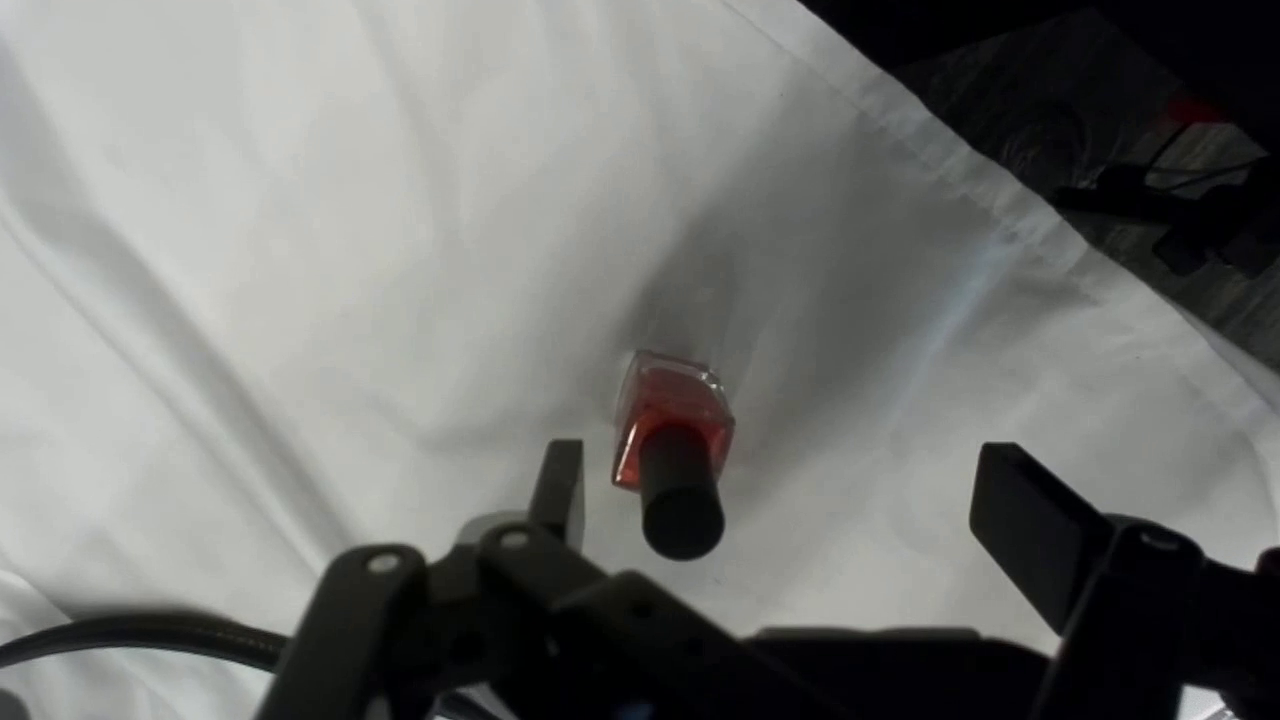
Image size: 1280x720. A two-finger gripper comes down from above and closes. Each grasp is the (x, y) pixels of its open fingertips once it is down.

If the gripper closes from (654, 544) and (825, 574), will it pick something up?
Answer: No

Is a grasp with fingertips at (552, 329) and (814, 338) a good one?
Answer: No

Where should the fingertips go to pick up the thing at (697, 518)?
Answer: [[618, 513], [723, 395]]

